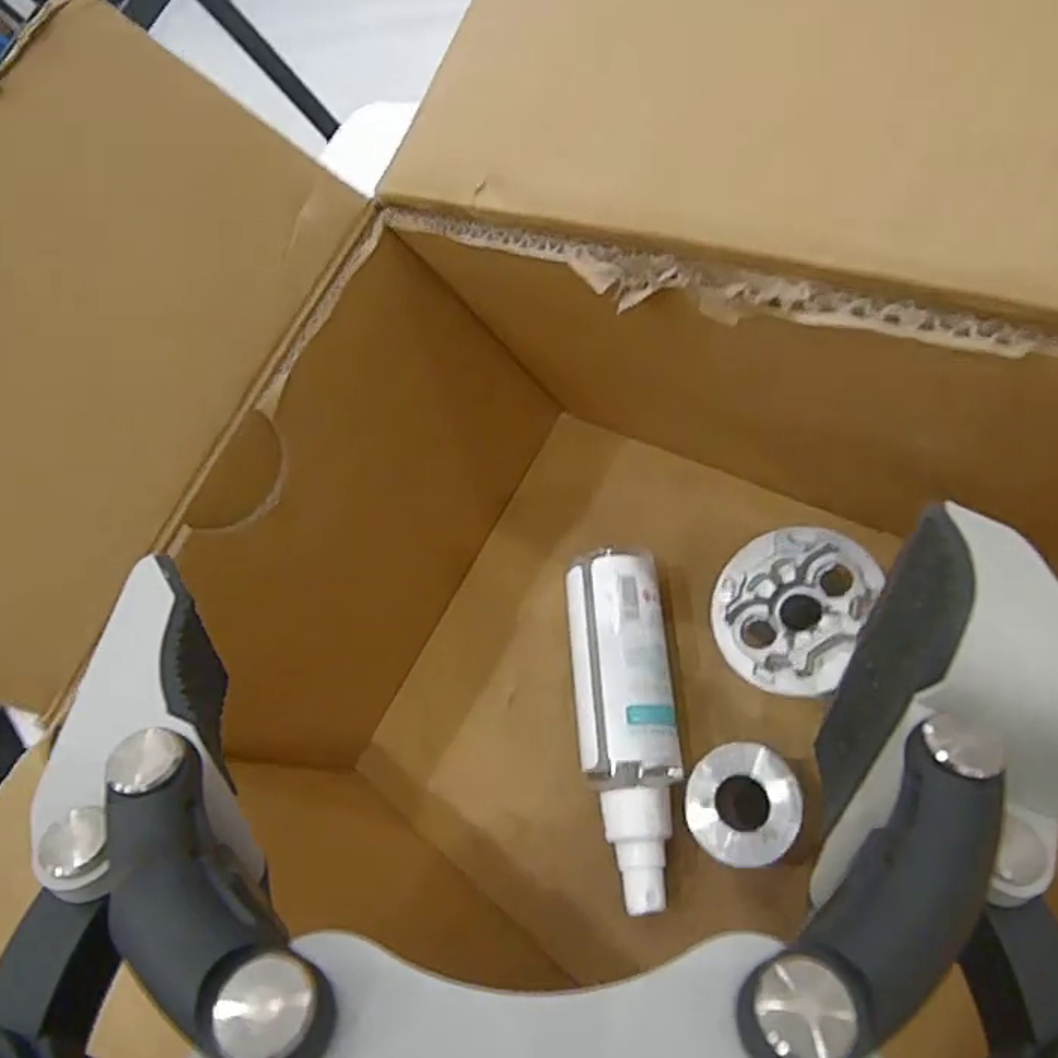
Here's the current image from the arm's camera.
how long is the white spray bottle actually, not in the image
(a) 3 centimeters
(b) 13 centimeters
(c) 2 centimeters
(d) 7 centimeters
b
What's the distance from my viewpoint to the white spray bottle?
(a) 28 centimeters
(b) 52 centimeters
a
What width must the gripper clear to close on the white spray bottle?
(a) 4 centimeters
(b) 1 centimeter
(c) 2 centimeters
a
